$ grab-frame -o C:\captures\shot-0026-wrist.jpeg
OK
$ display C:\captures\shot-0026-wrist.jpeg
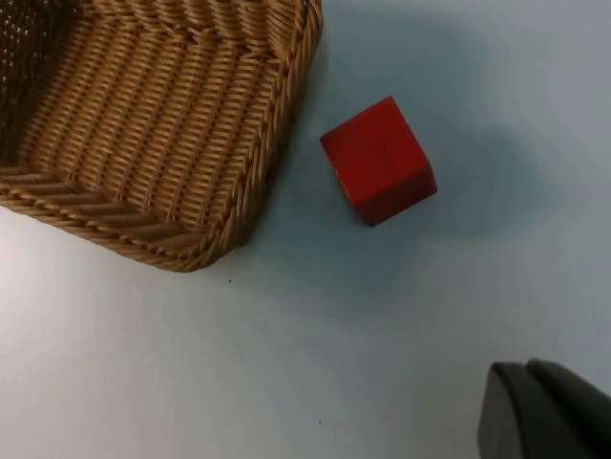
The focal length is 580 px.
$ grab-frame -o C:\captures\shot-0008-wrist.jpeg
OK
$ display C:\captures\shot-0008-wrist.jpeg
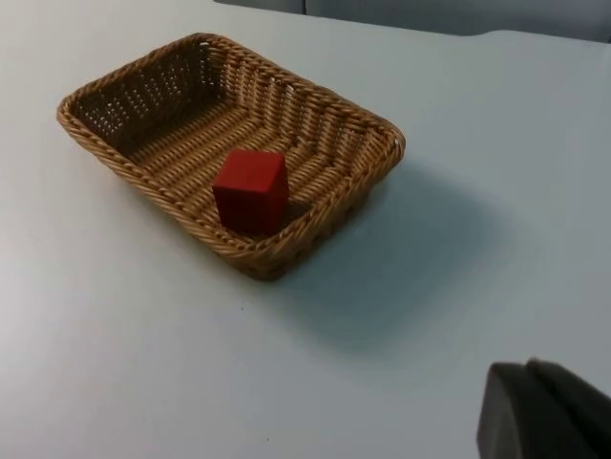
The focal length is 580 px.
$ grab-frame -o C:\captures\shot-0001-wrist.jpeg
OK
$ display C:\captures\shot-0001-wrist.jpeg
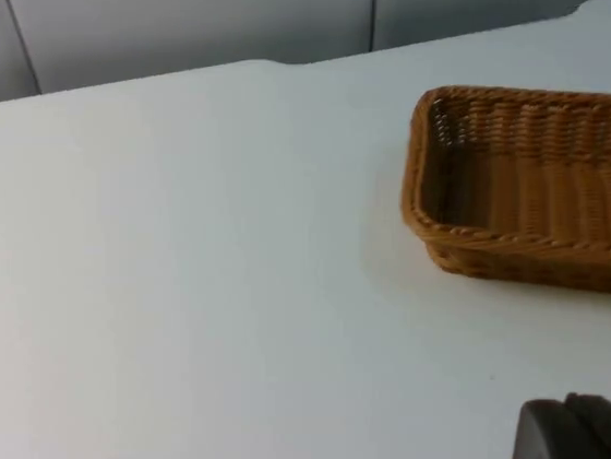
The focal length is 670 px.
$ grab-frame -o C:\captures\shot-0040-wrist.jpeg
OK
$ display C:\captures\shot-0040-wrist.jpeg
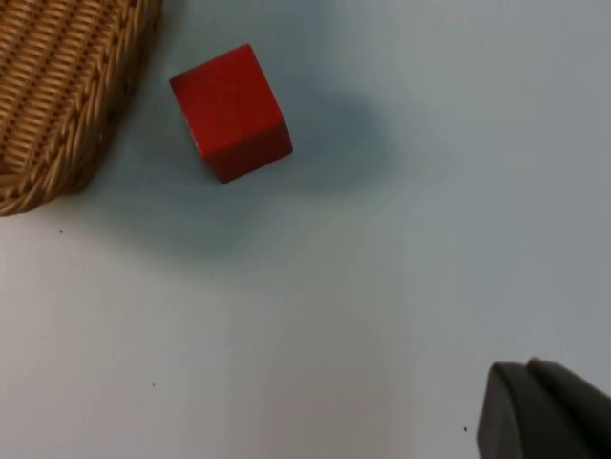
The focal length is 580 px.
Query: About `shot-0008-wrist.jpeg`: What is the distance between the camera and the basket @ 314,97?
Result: 21.7 inches
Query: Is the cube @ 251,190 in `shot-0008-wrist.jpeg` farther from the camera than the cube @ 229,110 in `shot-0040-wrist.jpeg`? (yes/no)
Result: Yes
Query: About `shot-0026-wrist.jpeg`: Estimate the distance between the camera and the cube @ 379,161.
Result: 12.8 inches
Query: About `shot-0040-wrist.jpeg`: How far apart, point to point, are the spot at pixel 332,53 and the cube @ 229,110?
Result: 3.6 inches
